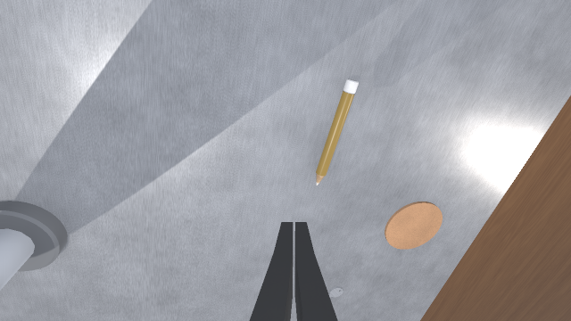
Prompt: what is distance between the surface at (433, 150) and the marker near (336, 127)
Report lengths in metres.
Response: 0.145 metres

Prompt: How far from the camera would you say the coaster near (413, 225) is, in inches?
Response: 16.0 inches

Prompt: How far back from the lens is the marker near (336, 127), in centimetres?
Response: 30.3 centimetres

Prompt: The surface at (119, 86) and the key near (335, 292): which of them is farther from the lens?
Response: The key near (335, 292)

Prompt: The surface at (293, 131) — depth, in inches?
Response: 12.3 inches

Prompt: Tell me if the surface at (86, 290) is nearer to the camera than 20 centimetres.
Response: No

